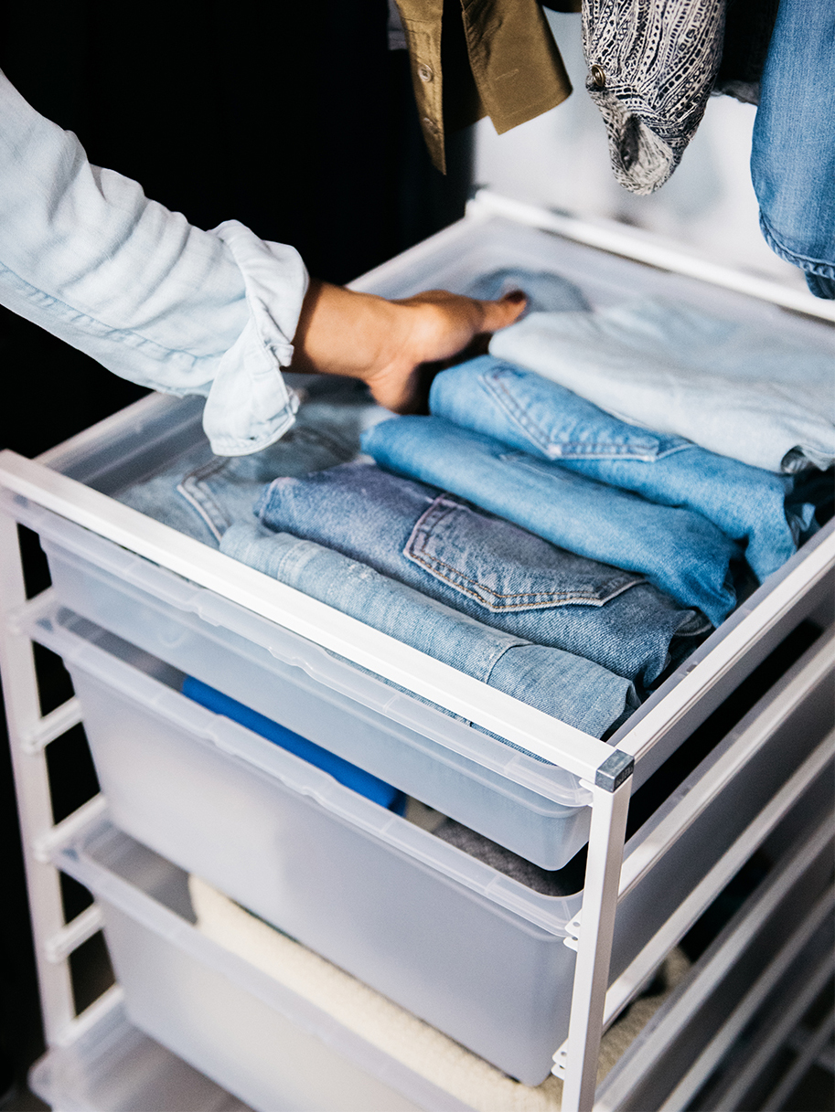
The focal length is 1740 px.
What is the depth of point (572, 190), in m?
1.374
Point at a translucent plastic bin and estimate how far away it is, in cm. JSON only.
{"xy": [321, 697], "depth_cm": 93.7}
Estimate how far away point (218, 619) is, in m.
0.943
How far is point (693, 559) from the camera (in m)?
0.959
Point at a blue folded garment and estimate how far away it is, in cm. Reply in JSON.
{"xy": [624, 456], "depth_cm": 102.7}
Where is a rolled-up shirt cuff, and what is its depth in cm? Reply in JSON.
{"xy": [256, 347], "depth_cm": 99.0}
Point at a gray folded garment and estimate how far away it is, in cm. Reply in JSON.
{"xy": [511, 861], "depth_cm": 94.5}
